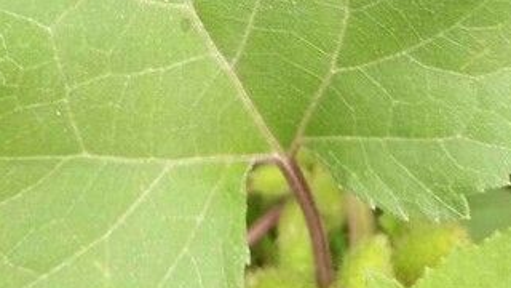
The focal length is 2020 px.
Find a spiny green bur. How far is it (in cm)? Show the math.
Location: (425, 248)
Opposite edges: (395, 266), (460, 224)
Size in pixels = √((460 - 395)² + (266 - 224)²) = 77 px
Physical size ≈ 1.5 cm
Depth = focal length × physical size / size in pixels = 2020 × 1.5 / 77 = 39.4 cm
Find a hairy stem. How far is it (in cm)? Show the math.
Location: (310, 220)
Opposite edges: (288, 157), (331, 284)
Size in pixels = √((331 - 288)² + (284 - 157)²) = 134 px
Physical size ≈ 2.5 cm
Depth = focal length × physical size / size in pixels = 2020 × 2.5 / 134 = 37.7 cm
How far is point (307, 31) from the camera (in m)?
0.355
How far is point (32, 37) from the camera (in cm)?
34.1
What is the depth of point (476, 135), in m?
0.352
